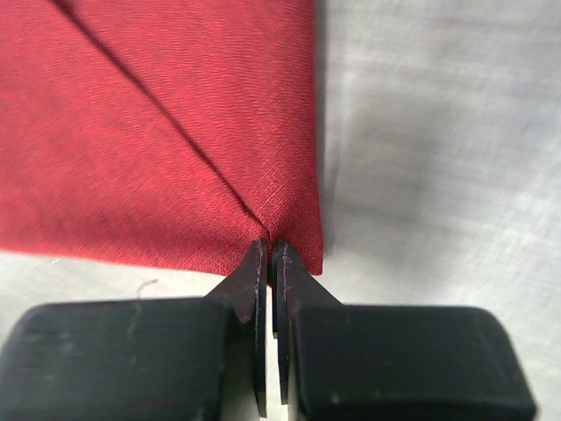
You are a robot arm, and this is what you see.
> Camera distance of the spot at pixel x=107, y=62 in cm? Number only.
15.9
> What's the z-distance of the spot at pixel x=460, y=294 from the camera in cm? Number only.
14.0
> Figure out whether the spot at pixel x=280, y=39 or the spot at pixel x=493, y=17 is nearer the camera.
spot at pixel x=493, y=17
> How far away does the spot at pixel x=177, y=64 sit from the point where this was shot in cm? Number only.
14.5
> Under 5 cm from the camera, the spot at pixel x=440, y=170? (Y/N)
N
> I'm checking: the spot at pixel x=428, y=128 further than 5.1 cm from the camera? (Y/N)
Y
